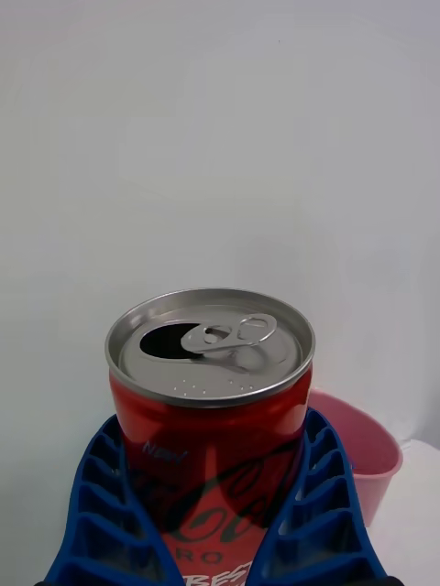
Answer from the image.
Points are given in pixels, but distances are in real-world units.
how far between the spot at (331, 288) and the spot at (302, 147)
Straight line: 18.6 cm.

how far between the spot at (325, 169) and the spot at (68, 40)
Straight line: 28.0 cm.

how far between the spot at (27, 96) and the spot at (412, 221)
Straight line: 51.8 cm.

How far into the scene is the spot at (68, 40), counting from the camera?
Close to 23.3 cm.

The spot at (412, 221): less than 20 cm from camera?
nope

